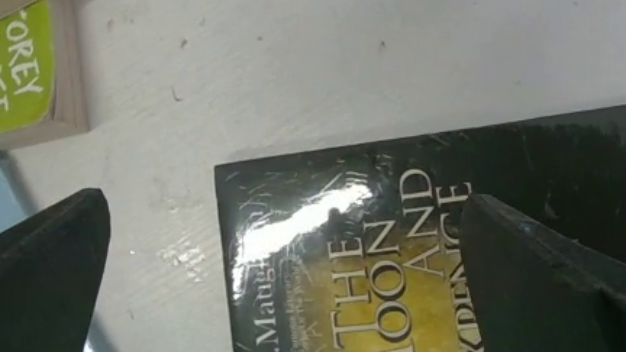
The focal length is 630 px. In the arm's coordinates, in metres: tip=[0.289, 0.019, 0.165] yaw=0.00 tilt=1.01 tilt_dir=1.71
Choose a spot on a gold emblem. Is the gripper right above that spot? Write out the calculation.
Gold emblem: pixel (391, 326)
Spot straight below the gripper: (357, 203)
Gap right in the picture ≈ 0.015 m
Gap up in the picture ≈ -0.055 m
Picture right, in the arm's axes = (cos(yaw), sin(yaw)) = (cos(0.00), sin(0.00)) = (1.000, 0.000)
Picture up, in the arm's axes = (-sin(yaw), cos(yaw)) = (0.000, 1.000)
Move = gap right × picture right + gap up × picture up = 0.015 × (1.000, 0.000) + (-0.055) × (0.000, 1.000) = (0.015, -0.055) m
New position = tip + move = (0.289, 0.019) + (0.015, -0.055) = (0.304, -0.036) m
Distance to move = √(0.015² + (-0.055)²) = 0.057 m
Lined up (within 0.02 m)? 0.057 ≥ 0.02, so no
